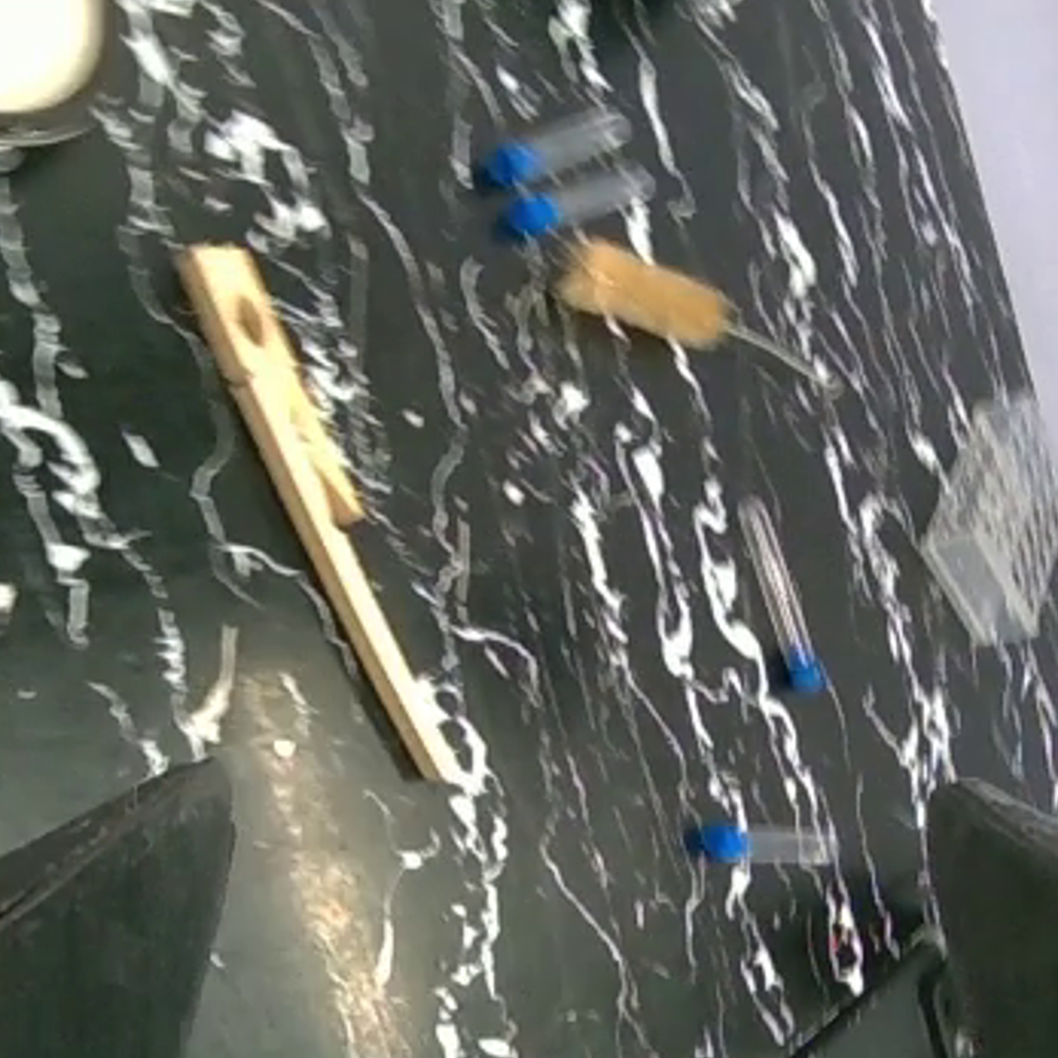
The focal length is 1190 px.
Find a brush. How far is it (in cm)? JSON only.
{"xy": [611, 282], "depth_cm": 47.1}
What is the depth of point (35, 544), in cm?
31.2
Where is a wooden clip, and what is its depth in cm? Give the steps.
Position in the image: (218, 272)
Endpoints: (205, 248), (448, 781)
Apparent size = sqrt((448 - 205)**2 + (781 - 248)**2) = 586 px
Actual size ~ 18.0 cm
Depth = focal length * actual size / apparent size = 1190 * 18.0 / 586 = 36.6 cm
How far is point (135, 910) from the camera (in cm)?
11.5
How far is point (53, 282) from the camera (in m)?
0.327
